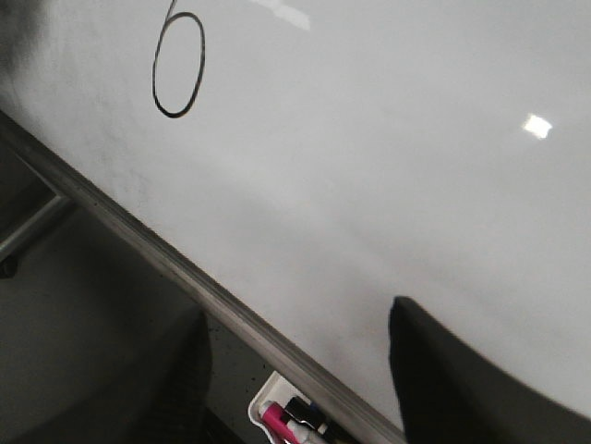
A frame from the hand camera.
<question>camera to pixel (251, 193) distance pls
In centimeters, please.</question>
<answer>23.7</answer>
<question>How far from the camera would you say pixel (443, 422) is? In centimeters, please.</question>
<answer>8.2</answer>
<question>Does pixel (193, 297) lie farther from the camera than pixel (478, 192)?</question>
<answer>Yep</answer>
<question>Is it pixel (191, 17) or pixel (400, 314) that's closer to the camera?</question>
<answer>pixel (400, 314)</answer>
<question>How far from the camera would you say pixel (388, 58) is? In centimeters, please.</question>
<answer>18.2</answer>
<question>Any idea how far pixel (193, 297) is from pixel (388, 58)? In centimeters, please.</question>
<answer>17.3</answer>
<question>Measure how far pixel (191, 17) and pixel (478, 192) are from each other. In centimeters, please.</question>
<answer>16.5</answer>
